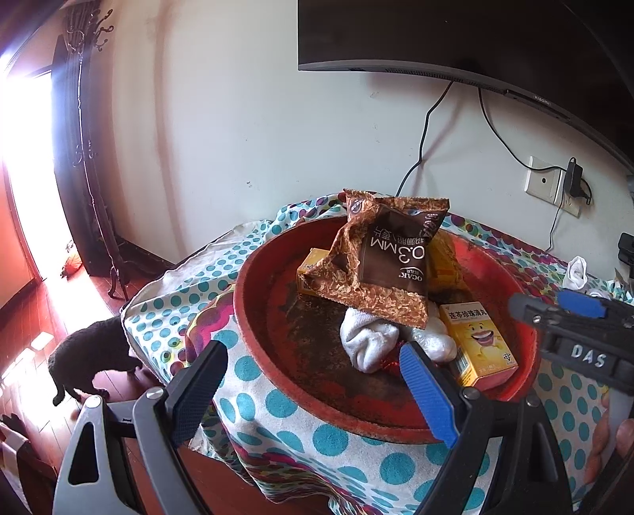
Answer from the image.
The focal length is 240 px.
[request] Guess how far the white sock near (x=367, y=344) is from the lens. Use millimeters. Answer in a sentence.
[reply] The distance from the camera to the white sock near (x=367, y=344) is 174 millimetres.
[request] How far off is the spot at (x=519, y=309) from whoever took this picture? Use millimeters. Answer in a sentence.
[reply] In this image, the depth of the spot at (x=519, y=309) is roughly 131 millimetres.
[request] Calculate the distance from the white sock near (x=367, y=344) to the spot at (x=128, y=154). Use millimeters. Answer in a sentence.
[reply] The vector from the white sock near (x=367, y=344) to the spot at (x=128, y=154) has a length of 1574 millimetres.
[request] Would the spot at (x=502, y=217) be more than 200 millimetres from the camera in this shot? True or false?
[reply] True
